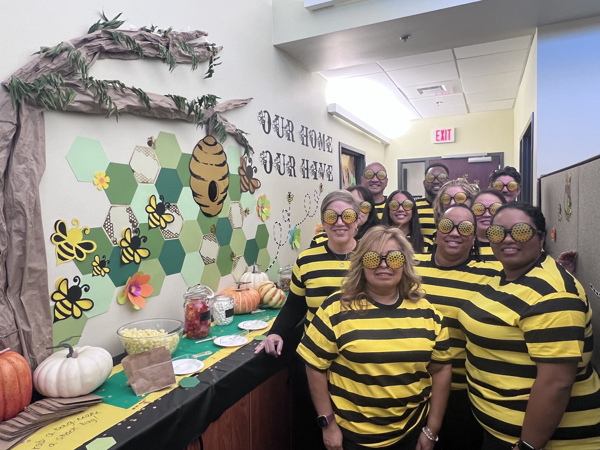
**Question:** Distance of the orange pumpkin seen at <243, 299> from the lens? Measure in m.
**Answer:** 2.463 meters

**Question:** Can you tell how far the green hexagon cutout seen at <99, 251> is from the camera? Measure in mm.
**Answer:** 1895 millimeters

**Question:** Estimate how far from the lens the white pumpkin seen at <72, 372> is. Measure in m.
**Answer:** 1.553 meters

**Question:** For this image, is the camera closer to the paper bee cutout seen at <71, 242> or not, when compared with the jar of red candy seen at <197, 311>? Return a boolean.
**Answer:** true

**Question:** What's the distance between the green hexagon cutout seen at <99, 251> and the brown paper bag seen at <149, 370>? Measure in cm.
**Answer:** 54.5 centimeters

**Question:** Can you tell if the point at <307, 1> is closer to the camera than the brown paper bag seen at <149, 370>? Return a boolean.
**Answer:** false

